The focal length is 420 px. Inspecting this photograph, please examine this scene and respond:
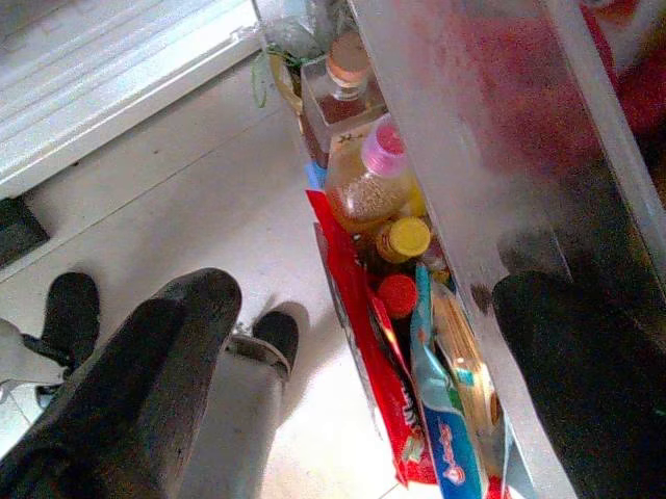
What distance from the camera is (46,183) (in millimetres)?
581

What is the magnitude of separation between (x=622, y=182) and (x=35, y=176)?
0.679 metres

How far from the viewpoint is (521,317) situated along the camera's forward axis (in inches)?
3.37

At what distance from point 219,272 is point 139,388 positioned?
0.041m

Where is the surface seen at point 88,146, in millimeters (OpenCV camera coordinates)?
(-335, -136, 575)

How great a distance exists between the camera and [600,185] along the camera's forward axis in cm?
7.6

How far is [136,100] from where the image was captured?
577 mm

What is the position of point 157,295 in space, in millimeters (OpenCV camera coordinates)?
(-33, 10, 80)

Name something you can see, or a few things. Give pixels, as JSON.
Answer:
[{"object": "bottom door bin", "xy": [458, 208]}]

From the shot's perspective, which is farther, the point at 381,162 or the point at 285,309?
the point at 285,309

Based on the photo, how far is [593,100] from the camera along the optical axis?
71mm

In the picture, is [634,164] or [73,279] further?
[73,279]

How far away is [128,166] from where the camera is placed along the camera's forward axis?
23.42 inches

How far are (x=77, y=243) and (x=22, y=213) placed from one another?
7.7cm

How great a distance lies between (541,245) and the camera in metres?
0.095

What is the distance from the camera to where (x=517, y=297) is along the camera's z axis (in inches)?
3.50

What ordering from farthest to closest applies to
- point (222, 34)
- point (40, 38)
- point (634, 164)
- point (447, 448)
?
point (222, 34)
point (40, 38)
point (447, 448)
point (634, 164)

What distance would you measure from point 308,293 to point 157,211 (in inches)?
9.84
